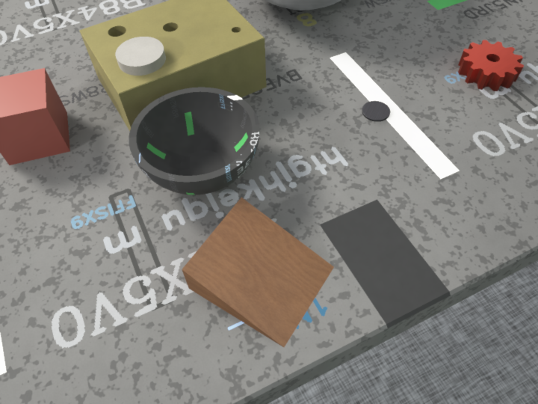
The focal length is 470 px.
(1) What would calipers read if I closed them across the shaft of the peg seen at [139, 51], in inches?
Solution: 1.3
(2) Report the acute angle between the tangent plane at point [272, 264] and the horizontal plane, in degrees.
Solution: 20
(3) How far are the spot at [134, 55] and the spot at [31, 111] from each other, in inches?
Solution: 3.0
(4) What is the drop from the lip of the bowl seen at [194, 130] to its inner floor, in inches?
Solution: 1.4
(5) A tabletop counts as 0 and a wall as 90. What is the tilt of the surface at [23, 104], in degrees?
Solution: 0
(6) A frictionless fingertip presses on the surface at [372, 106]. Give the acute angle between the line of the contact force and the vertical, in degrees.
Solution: 0
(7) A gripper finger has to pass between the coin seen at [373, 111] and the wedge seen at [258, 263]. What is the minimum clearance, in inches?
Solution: 4.9
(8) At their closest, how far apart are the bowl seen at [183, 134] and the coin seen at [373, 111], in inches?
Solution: 3.7
